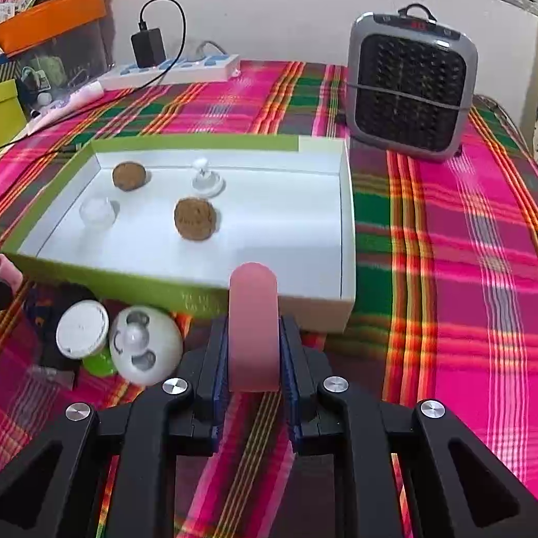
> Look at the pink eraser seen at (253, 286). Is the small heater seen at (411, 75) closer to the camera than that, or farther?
farther
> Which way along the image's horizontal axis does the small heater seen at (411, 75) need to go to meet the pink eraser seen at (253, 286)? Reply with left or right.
left
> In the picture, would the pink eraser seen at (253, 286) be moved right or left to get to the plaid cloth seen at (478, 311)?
right
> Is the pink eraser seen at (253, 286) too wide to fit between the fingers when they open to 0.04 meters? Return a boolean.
False
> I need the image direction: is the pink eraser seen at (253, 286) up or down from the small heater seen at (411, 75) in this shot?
down
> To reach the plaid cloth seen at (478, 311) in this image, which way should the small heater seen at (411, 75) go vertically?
down
